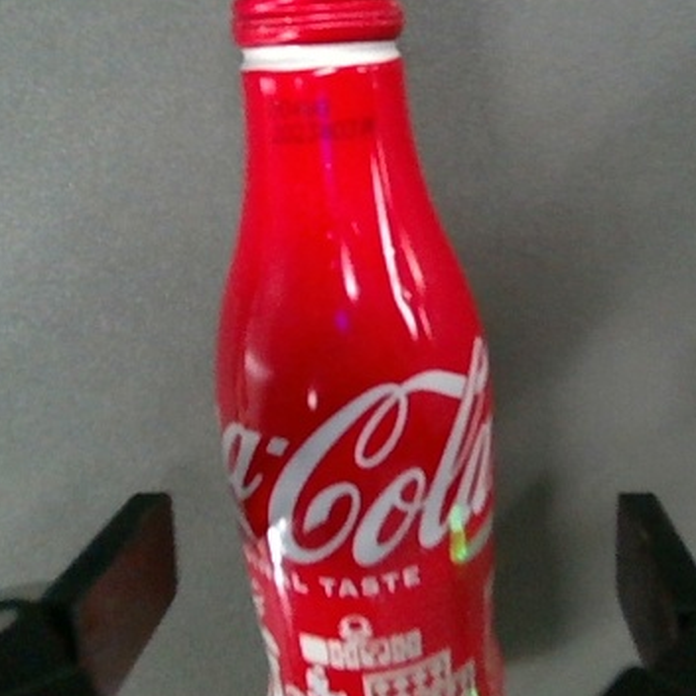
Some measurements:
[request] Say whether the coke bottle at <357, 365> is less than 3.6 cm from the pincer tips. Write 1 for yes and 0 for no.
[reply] 0
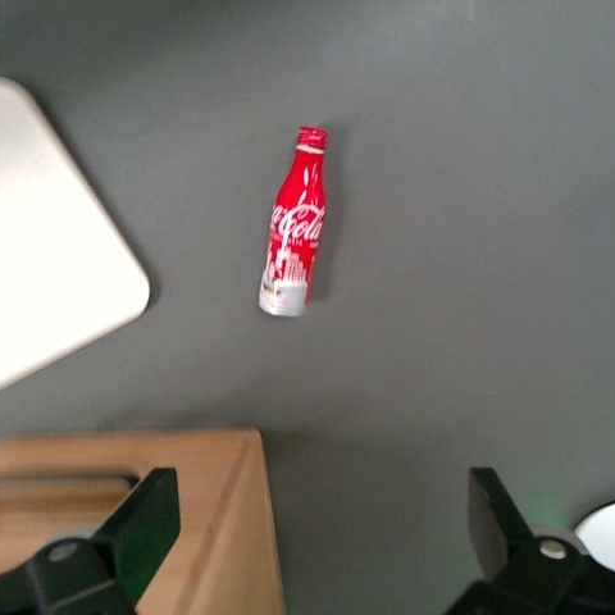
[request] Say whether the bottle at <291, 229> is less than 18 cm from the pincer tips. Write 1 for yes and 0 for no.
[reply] 0
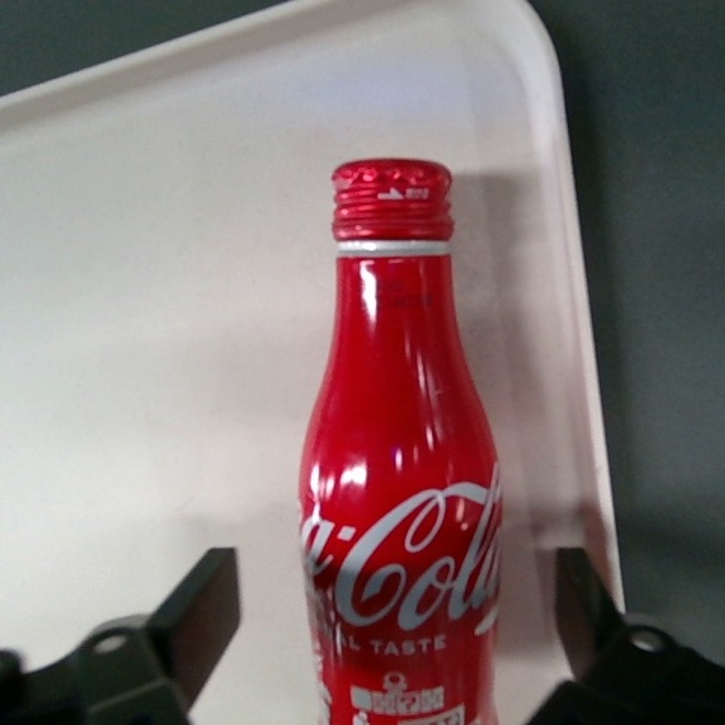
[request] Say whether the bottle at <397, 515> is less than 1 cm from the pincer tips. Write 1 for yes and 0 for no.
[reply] 0
